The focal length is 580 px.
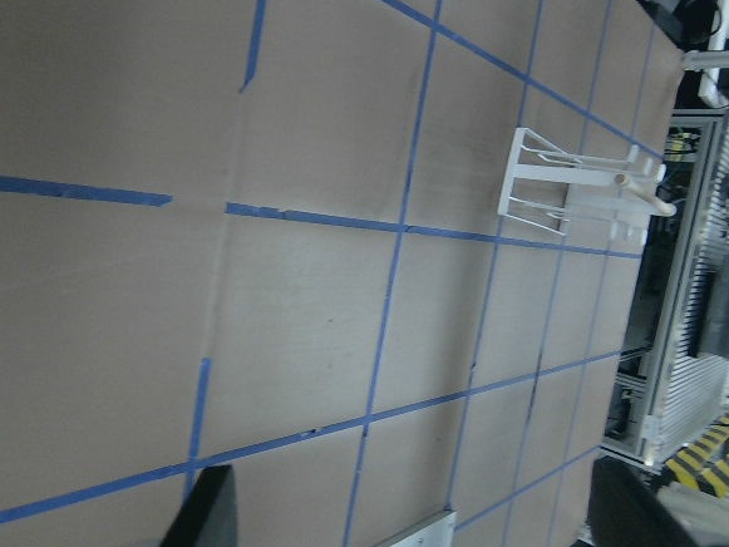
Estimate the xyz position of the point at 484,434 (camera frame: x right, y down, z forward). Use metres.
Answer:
(0.199, 0.267, 0.966)

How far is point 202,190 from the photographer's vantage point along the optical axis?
19.34 inches

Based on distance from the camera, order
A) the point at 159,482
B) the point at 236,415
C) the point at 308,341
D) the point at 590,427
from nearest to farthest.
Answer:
the point at 159,482
the point at 236,415
the point at 308,341
the point at 590,427

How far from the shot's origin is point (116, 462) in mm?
480

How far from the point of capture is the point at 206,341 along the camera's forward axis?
1.716ft

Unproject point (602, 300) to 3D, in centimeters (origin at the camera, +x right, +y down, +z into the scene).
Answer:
(51.7, 5.8, 126.4)

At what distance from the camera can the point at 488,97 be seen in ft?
2.573

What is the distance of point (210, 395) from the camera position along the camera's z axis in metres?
0.538

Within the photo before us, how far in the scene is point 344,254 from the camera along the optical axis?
0.634 metres

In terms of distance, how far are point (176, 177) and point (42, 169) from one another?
0.331ft

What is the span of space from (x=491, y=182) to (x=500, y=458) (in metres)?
0.501

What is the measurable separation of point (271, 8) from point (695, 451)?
7.250ft

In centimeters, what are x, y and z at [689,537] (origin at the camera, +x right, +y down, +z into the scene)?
(6.1, 5.0, 11.0)

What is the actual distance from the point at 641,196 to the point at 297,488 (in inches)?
23.07

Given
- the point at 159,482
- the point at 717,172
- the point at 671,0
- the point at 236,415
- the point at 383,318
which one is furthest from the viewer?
the point at 717,172

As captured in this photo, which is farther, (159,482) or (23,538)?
(159,482)

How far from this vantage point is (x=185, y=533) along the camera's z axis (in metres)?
0.114

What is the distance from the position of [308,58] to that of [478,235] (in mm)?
389

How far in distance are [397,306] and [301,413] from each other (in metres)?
0.180

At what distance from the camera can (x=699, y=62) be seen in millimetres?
1298

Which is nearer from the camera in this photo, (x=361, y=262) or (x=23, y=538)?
(x=23, y=538)

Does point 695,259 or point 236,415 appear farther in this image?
point 695,259

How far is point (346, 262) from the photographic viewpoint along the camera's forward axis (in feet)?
2.100
